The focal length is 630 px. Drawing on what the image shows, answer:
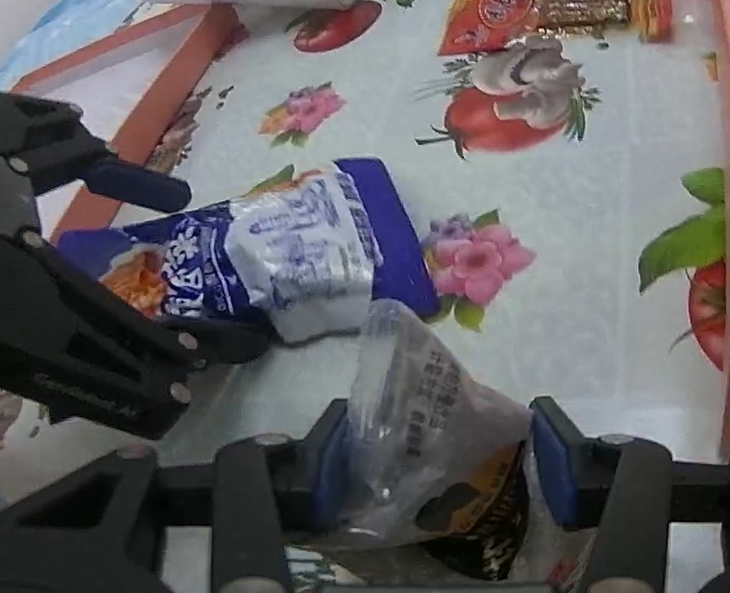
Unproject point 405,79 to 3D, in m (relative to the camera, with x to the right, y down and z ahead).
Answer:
(0.021, -0.123, 0.341)

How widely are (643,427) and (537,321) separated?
0.182ft

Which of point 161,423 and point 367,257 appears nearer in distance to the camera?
point 161,423

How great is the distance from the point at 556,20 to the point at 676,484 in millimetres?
304

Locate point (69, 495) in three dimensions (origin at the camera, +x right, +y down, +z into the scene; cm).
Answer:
(-4.2, 2.8, 7.9)

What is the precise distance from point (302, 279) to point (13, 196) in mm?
114

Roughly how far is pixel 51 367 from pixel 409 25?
314 millimetres

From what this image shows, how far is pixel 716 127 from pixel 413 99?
0.159 metres

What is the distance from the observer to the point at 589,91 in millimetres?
277

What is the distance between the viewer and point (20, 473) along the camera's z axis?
0.897 feet

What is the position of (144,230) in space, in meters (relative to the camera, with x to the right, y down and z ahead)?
(-0.104, -0.029, 0.281)

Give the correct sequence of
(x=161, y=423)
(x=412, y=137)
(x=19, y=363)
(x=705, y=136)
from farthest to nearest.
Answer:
(x=412, y=137)
(x=705, y=136)
(x=161, y=423)
(x=19, y=363)

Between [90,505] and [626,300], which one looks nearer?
[90,505]

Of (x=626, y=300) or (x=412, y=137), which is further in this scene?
(x=412, y=137)

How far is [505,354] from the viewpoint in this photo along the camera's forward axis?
8.25 inches

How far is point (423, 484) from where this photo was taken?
0.387 feet

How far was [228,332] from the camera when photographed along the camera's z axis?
9.41 inches

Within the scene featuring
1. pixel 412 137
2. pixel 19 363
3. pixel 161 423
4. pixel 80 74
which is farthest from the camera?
pixel 80 74

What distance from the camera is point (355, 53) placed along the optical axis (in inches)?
15.06

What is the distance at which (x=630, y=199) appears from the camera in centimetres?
22.7

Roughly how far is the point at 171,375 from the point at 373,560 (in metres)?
0.103

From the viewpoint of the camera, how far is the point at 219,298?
0.820 feet

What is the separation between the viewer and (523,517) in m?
0.133
